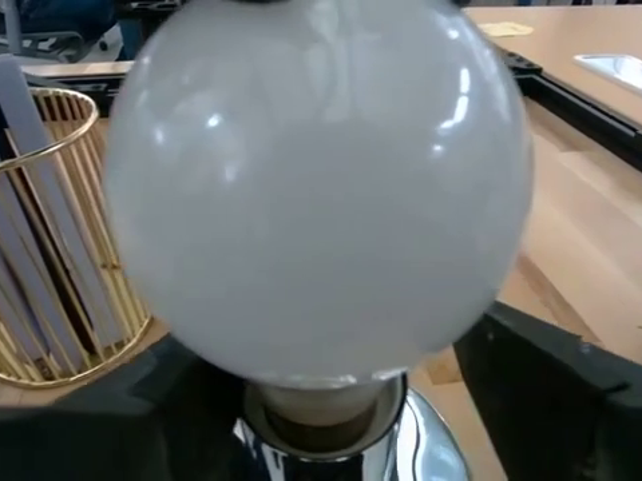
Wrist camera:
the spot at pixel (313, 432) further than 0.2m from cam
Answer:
No
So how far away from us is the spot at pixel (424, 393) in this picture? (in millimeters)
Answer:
Roughly 180mm from the viewpoint.
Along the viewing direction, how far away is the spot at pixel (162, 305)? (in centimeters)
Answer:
Roughly 6.2cm.
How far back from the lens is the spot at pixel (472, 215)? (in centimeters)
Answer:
The camera is 5.7cm from the spot at pixel (472, 215).
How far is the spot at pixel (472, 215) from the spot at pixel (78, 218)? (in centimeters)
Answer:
They're about 15.0cm apart.
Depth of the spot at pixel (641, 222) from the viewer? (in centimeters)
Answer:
The spot at pixel (641, 222) sits about 27.5cm away.
